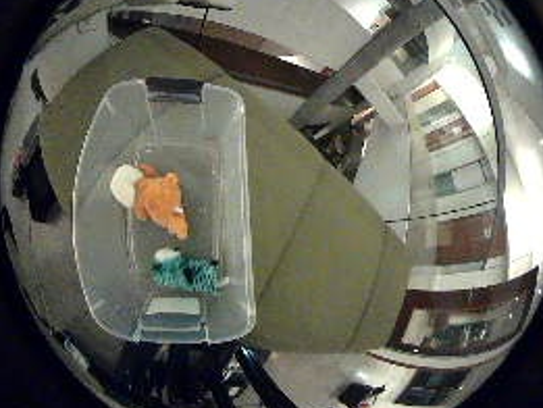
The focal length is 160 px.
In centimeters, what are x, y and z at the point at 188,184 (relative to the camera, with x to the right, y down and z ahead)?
(-22.3, -4.7, 38.9)

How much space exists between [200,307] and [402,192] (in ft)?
11.871

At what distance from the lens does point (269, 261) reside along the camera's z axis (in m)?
0.471

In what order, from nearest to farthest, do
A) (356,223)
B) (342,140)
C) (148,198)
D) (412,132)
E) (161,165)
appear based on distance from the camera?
(148,198)
(161,165)
(356,223)
(412,132)
(342,140)

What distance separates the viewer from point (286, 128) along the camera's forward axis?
55.8 cm

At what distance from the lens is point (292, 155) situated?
0.556 metres

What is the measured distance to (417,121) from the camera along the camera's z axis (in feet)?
9.662

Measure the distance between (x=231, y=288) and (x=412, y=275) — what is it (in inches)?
103.76

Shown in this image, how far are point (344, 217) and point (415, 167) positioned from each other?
3.494m

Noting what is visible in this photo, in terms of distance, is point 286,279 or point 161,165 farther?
point 286,279

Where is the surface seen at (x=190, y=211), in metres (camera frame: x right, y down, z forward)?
(-0.211, 0.023, 0.386)

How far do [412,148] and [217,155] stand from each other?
4.468 meters

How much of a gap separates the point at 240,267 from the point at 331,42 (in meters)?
5.140

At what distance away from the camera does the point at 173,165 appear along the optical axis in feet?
1.233

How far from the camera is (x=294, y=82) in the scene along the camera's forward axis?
3.732m

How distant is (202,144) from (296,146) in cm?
34.0

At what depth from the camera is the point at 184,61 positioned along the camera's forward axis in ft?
1.298

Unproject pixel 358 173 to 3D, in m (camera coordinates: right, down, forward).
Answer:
(2.511, -0.817, 4.026)

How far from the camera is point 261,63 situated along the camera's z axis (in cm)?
335.2

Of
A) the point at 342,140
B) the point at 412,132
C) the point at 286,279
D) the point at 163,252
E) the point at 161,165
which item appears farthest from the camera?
the point at 342,140

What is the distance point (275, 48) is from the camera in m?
3.308

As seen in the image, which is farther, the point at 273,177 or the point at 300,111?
the point at 300,111
